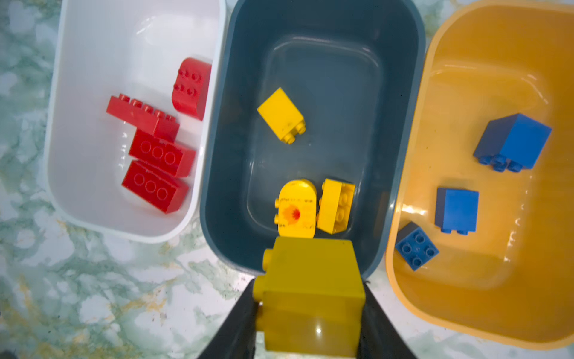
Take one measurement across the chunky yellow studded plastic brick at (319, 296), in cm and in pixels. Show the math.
Physical size ≈ 4.3 cm
Edges: (253, 292), (365, 300)
Size in pixels = √((365 - 253)² + (300 - 292)²) = 112 px
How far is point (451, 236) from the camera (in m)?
0.218
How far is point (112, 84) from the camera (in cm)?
23.9
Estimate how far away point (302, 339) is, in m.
0.081
